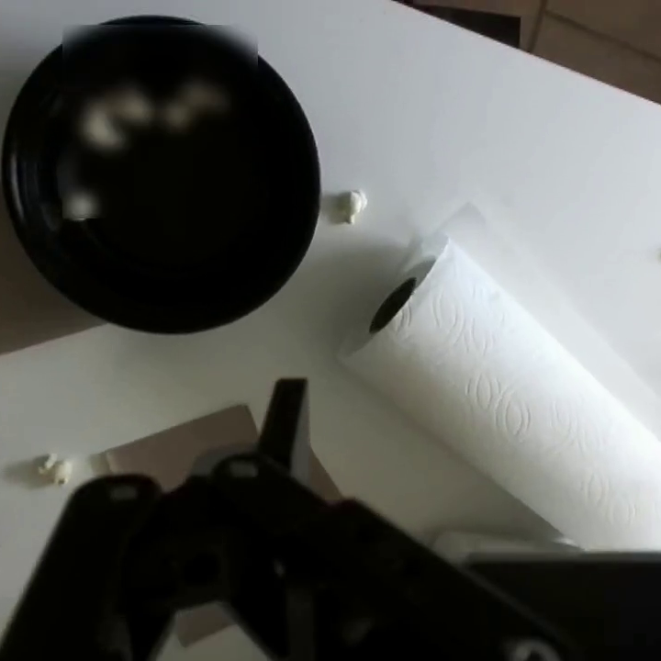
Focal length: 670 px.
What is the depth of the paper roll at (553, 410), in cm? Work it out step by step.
Physical size ≈ 9.9 cm
Endpoints: (495, 481), (586, 370)
Size in pixels = sqrt((586 - 495)^2 + (481 - 370)^2) = 144 px
Depth = focal length * physical size / size in pixels = 670 * 9.9 / 144 = 46.1 cm
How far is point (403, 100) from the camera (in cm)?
47.2
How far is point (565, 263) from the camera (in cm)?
52.4
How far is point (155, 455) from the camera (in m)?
0.477
